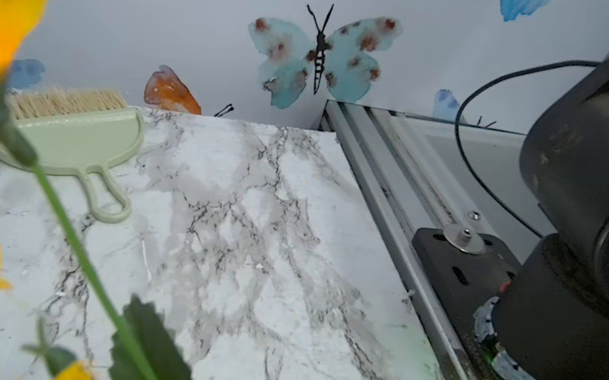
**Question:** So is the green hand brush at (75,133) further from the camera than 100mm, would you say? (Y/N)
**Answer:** Y

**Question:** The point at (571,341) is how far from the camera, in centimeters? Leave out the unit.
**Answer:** 22.2

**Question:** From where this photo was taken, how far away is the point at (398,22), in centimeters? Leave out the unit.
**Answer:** 49.1

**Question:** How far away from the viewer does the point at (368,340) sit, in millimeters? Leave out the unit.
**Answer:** 250

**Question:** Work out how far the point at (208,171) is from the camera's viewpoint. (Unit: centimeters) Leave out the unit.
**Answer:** 33.2

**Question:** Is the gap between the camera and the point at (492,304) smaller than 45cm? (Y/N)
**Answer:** Y

